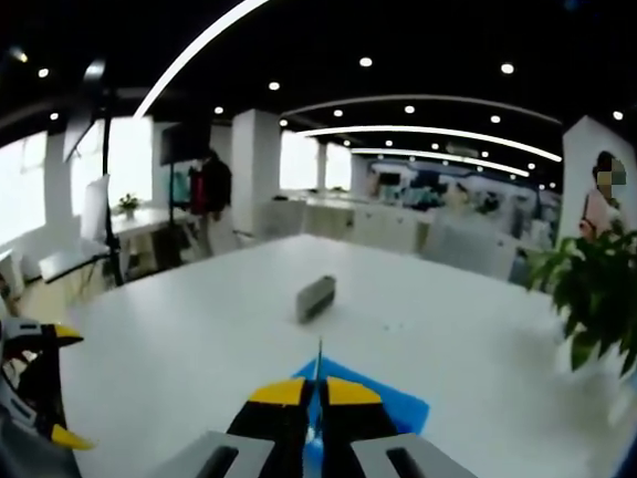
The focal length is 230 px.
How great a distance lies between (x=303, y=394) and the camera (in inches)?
3.13

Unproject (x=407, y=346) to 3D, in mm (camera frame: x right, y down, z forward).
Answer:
(171, 200, 388)

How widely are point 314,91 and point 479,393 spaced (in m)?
4.270

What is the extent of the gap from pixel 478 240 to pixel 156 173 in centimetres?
480.7

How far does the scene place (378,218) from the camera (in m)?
2.704

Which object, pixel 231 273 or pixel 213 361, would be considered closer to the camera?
pixel 213 361

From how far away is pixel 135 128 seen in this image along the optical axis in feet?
9.609

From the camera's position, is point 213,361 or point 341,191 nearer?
point 213,361

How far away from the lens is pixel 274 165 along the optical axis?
4.363m

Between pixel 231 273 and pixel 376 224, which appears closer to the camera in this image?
pixel 231 273

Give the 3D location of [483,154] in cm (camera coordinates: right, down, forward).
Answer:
(389.0, -212.3, 429.0)

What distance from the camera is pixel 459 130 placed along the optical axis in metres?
3.637

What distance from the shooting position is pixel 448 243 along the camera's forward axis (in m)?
1.413

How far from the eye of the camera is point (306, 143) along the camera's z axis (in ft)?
18.232

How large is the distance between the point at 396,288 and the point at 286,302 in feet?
1.047

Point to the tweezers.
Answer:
(319,369)

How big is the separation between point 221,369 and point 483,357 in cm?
48.5

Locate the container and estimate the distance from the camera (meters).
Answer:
[398, 408], 0.220 meters

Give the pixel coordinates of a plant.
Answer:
(603,292)

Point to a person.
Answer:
(216,191)

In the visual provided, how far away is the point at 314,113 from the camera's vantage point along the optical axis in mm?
4618
